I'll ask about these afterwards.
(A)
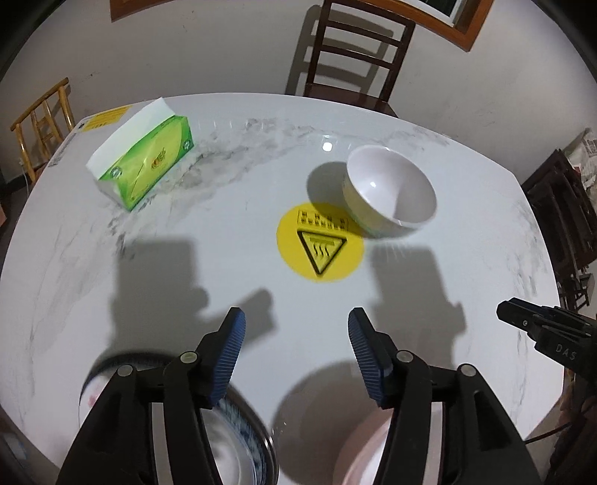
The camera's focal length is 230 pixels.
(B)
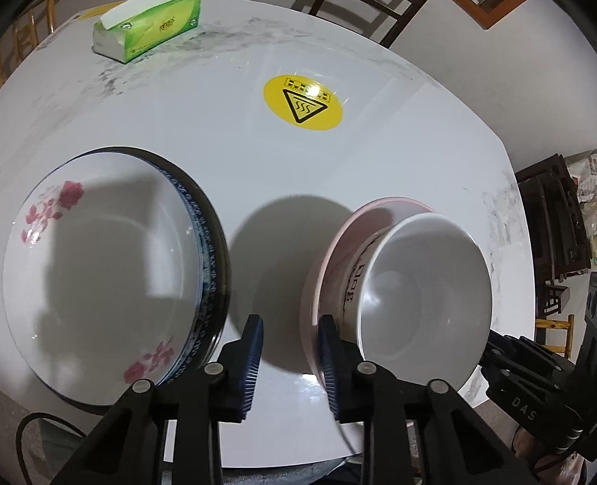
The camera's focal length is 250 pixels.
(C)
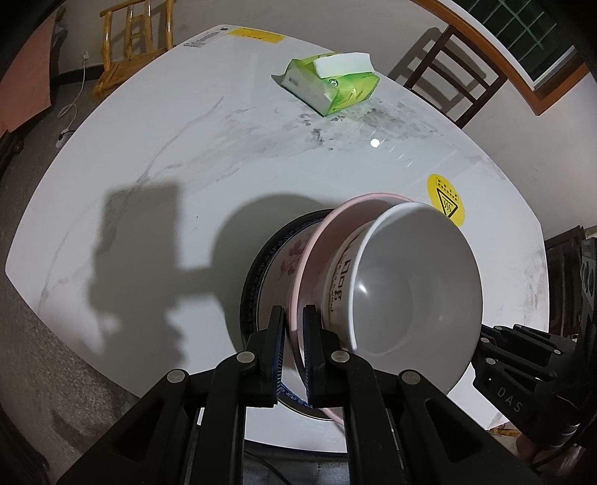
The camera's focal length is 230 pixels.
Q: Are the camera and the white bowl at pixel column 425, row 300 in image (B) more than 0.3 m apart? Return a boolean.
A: False
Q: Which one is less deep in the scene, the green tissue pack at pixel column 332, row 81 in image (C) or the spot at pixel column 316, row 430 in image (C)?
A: Between the green tissue pack at pixel column 332, row 81 in image (C) and the spot at pixel column 316, row 430 in image (C), the lens is nearest to the spot at pixel column 316, row 430 in image (C).
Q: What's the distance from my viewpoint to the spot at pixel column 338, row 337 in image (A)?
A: The range from the camera to the spot at pixel column 338, row 337 in image (A) is 0.207 m.
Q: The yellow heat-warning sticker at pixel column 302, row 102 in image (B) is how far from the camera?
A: The yellow heat-warning sticker at pixel column 302, row 102 in image (B) sits 0.250 m from the camera.
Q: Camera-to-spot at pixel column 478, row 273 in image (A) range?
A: The estimated depth of the spot at pixel column 478, row 273 in image (A) from the camera is 0.266 m.
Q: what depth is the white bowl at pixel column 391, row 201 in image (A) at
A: The camera sees the white bowl at pixel column 391, row 201 in image (A) at a depth of 0.288 m.
